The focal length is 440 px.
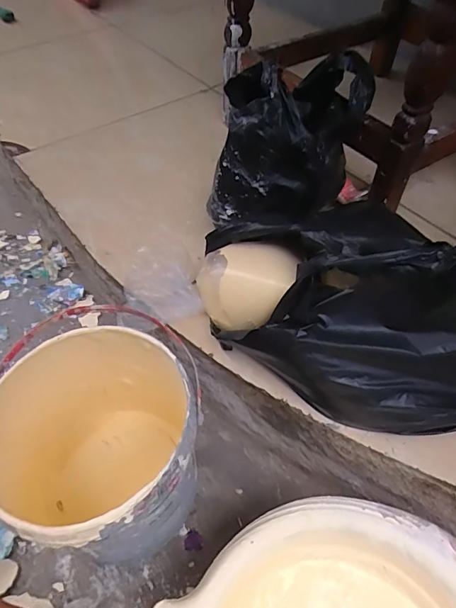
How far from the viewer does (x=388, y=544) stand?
1.293ft

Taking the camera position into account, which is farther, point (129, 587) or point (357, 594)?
point (129, 587)

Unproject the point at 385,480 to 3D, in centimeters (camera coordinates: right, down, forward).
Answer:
(15.9, 17.8, 44.0)

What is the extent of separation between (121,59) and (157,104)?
21.5 cm

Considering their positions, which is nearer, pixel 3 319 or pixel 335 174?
pixel 335 174

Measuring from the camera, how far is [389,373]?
38.1 centimetres

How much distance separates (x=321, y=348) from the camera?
14.61 inches

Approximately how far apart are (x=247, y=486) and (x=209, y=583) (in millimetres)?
154

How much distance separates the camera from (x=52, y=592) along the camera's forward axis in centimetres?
44.8

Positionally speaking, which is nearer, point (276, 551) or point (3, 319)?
point (276, 551)

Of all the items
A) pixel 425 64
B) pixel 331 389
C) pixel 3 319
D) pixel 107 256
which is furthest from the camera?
pixel 3 319

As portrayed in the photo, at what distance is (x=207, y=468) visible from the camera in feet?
1.75

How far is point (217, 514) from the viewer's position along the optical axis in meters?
0.50

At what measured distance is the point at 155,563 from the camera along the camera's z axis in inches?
18.32

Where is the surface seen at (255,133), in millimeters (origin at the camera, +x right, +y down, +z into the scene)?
(27, -167, 427)

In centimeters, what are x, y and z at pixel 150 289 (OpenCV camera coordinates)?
(-9.0, -1.7, 50.5)

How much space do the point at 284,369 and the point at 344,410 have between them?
67 mm

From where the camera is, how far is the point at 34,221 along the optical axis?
78.8 cm

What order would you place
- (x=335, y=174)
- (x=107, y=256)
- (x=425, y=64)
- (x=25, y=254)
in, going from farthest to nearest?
(x=25, y=254)
(x=107, y=256)
(x=335, y=174)
(x=425, y=64)

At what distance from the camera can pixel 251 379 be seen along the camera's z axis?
17.63 inches

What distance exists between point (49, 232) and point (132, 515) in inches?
22.82

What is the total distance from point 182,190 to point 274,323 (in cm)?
34.5

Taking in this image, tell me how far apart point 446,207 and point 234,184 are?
346 mm
